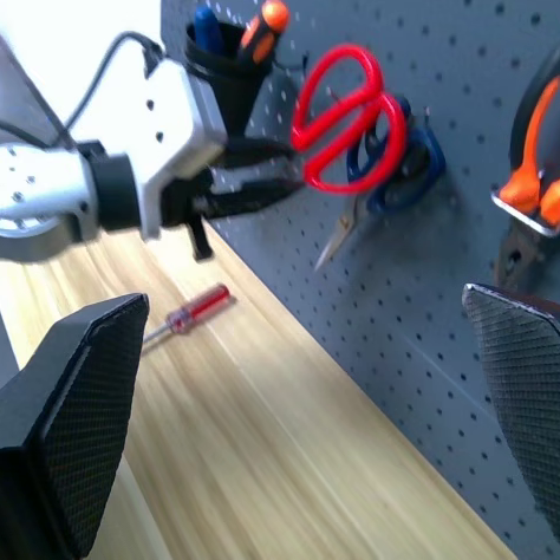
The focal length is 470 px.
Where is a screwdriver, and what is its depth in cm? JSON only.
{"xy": [267, 25], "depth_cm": 35.3}
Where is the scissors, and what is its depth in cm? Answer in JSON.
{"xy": [370, 99], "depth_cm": 28.6}
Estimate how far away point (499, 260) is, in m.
0.29
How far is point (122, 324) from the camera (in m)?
0.09
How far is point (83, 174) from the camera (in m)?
0.28
